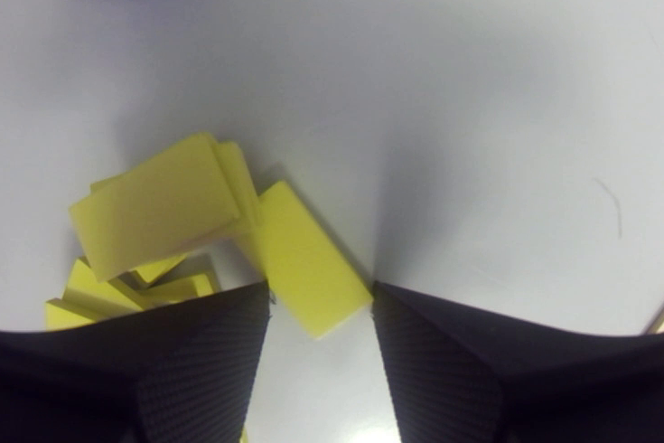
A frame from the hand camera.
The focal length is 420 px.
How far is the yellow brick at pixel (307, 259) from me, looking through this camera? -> 4.4in.
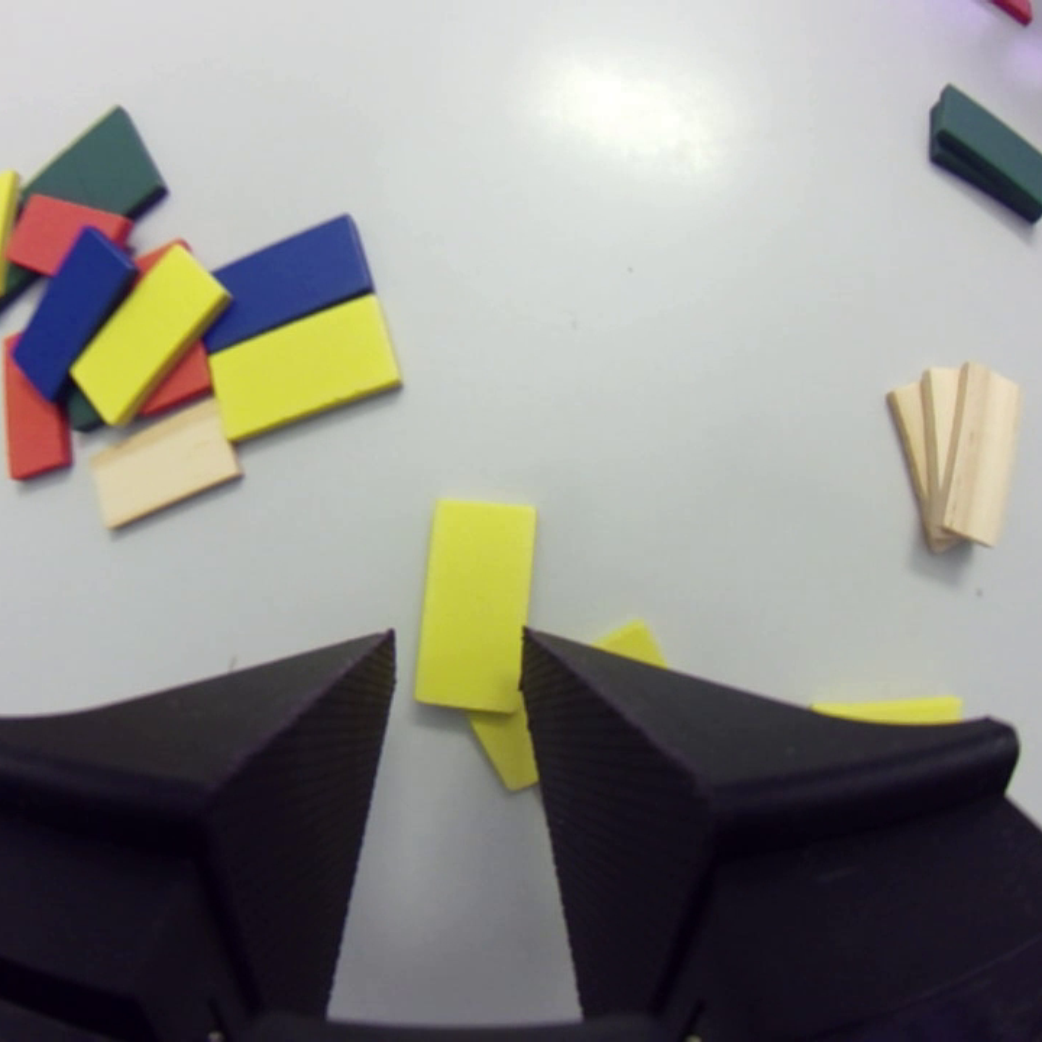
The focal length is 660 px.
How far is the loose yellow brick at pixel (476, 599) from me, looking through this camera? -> 5.2in.
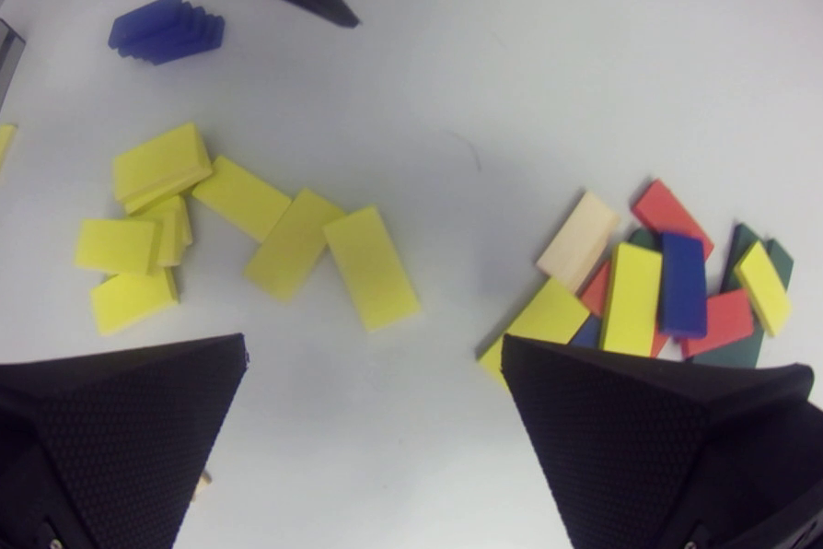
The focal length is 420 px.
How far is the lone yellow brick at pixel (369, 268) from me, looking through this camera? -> 5.9in.
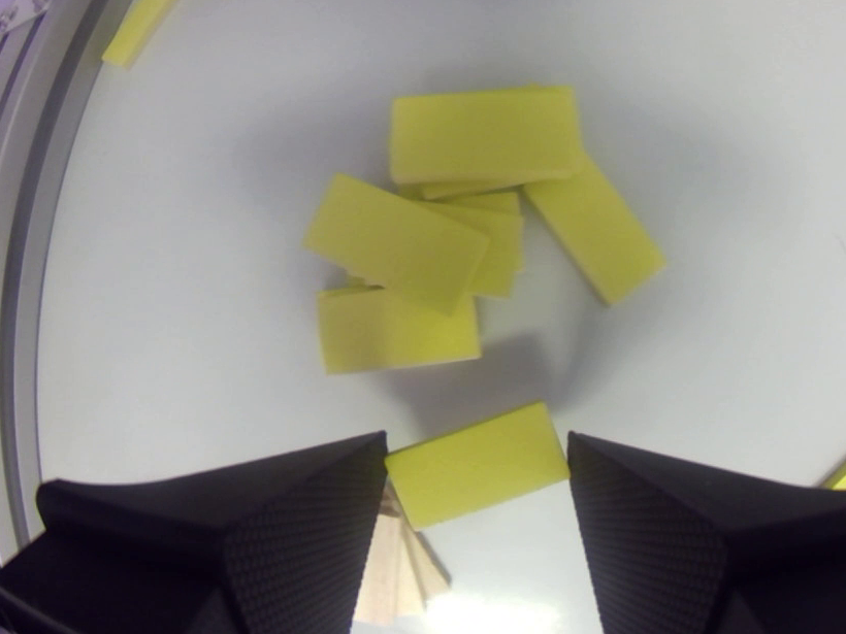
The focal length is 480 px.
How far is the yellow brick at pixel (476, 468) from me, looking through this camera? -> 5.1in.
